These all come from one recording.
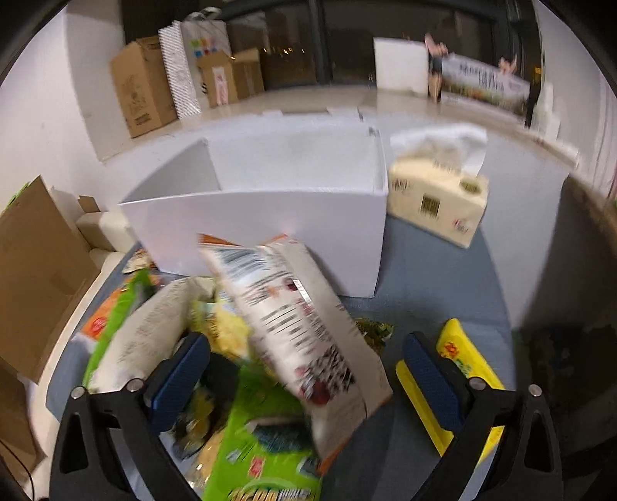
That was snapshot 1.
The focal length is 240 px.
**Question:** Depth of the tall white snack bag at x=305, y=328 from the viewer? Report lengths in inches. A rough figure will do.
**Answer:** Approx. 5 inches.

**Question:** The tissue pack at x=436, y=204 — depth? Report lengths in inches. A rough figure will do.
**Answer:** Approx. 10 inches.

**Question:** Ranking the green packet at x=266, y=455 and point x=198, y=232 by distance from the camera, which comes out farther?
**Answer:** Point x=198, y=232.

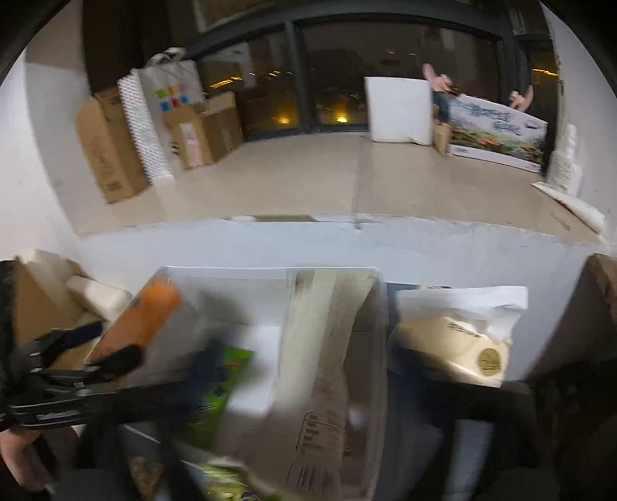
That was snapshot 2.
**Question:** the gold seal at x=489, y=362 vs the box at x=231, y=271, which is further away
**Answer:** The box.

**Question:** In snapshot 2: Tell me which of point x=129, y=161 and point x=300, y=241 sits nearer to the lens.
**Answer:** Point x=300, y=241.

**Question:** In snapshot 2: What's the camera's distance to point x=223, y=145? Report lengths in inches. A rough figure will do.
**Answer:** Approx. 25 inches.

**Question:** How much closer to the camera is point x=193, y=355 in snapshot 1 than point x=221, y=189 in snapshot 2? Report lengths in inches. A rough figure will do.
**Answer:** 14 inches.

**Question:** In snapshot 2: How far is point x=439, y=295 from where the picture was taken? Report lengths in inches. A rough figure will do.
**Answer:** Approx. 7 inches.

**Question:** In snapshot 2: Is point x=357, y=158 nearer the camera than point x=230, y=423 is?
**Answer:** No.

